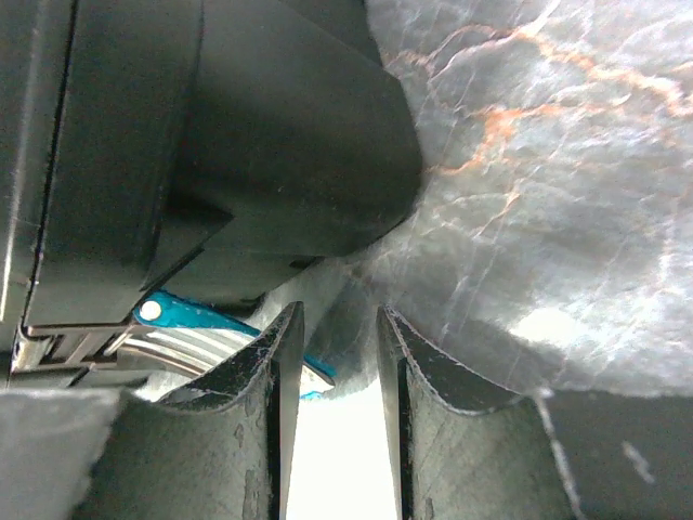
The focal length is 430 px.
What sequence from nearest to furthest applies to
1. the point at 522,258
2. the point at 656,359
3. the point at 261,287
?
the point at 656,359, the point at 522,258, the point at 261,287

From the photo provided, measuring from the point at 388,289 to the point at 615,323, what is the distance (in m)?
0.075

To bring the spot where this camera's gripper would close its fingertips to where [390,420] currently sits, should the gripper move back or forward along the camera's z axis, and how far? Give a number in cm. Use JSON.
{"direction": "back", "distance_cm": 4.0}

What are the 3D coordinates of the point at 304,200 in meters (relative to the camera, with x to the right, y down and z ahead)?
(-0.011, -0.016, 0.115)

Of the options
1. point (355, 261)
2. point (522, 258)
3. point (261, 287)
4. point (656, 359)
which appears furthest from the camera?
point (261, 287)

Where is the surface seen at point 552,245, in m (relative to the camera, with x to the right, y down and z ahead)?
(0.055, -0.004, 0.111)

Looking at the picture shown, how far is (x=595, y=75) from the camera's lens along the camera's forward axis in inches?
4.19

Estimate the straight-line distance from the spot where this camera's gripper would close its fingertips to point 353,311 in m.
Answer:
0.021

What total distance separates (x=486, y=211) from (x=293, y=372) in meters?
0.073

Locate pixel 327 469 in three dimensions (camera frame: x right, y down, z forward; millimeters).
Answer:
(-7, 85, 172)

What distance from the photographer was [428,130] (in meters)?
0.149

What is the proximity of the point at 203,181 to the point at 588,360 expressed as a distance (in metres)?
0.099

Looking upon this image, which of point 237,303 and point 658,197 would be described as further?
point 237,303

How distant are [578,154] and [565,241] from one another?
0.073 ft

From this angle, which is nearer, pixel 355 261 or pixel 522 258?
pixel 522 258

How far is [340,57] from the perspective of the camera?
12.6 centimetres

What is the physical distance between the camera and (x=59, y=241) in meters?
0.077

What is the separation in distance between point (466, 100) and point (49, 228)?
120 mm

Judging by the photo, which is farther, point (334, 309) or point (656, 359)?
point (334, 309)

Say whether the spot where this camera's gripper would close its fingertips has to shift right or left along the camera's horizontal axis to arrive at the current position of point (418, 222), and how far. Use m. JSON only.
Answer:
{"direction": "right", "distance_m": 0.028}

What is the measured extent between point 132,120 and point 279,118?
3.5cm

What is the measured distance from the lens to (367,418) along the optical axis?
15.7cm

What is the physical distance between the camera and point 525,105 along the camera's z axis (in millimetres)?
121

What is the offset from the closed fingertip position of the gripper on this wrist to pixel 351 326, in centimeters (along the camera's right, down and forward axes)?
(0.5, 0.8, 2.0)

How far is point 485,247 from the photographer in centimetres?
12.6

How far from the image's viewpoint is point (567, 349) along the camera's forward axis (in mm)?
105

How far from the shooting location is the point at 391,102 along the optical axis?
0.140 metres
